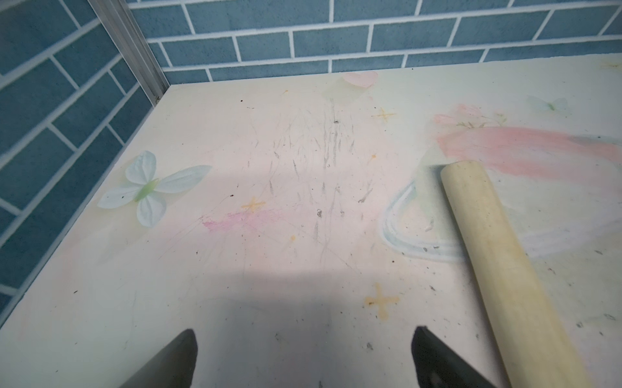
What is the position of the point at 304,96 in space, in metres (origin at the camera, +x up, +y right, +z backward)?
(0.148, 0.000, -0.310)

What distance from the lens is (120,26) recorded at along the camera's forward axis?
11.84 inches

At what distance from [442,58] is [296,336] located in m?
0.425

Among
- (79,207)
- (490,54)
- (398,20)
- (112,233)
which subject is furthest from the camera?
(490,54)

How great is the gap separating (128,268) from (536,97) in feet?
1.568

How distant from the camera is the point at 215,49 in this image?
326 mm

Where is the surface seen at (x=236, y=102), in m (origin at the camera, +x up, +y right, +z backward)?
(0.144, -0.097, -0.316)

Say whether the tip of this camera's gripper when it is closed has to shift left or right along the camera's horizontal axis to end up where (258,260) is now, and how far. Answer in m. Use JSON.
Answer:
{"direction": "left", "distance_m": 0.037}

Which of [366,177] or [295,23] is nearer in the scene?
[366,177]

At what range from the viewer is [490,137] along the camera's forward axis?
0.235 meters

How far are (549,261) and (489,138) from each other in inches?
5.17

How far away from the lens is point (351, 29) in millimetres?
311

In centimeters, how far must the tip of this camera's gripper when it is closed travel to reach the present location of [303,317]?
5.9

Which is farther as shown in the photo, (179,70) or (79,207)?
(179,70)

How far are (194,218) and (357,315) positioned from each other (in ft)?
0.532

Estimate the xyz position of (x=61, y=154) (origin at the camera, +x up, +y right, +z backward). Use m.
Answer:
(0.063, -0.298, -0.268)

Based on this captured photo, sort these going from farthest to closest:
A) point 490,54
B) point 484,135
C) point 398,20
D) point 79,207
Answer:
point 490,54 > point 398,20 > point 79,207 > point 484,135

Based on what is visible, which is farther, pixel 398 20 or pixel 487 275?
pixel 398 20

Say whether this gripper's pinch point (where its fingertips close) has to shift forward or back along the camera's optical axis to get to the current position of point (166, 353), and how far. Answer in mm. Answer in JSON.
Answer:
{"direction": "back", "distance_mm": 18}

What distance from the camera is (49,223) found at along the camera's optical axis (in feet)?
0.804

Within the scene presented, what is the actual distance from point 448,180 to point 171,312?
24.5cm

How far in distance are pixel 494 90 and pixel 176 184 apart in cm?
40.4

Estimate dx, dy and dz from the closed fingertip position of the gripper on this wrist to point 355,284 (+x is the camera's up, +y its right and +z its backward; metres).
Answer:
(-0.003, 0.038, -0.065)

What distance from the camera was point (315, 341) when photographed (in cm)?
14.2

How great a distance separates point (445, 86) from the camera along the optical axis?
0.296 m

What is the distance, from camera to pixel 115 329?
15.6 centimetres

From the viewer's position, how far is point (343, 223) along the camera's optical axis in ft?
0.620
